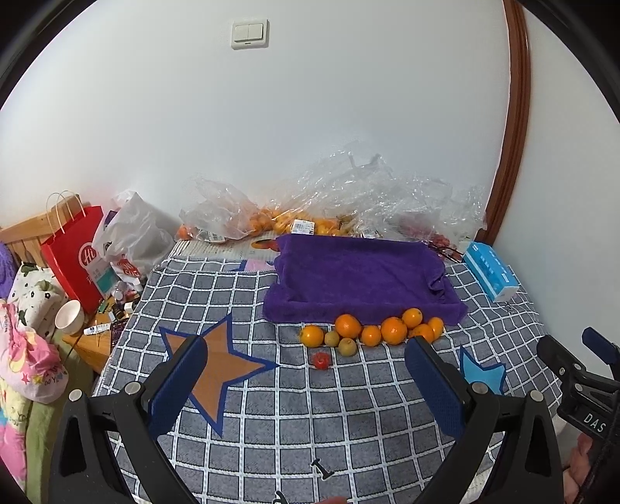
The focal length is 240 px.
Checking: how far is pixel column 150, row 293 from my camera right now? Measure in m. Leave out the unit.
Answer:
0.396
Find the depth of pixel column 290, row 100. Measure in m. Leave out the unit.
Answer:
0.466
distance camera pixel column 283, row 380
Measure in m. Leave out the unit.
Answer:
0.293
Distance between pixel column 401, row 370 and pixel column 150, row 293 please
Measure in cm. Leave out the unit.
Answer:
46.7
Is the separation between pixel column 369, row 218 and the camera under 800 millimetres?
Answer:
yes
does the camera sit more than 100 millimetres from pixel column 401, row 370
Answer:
yes
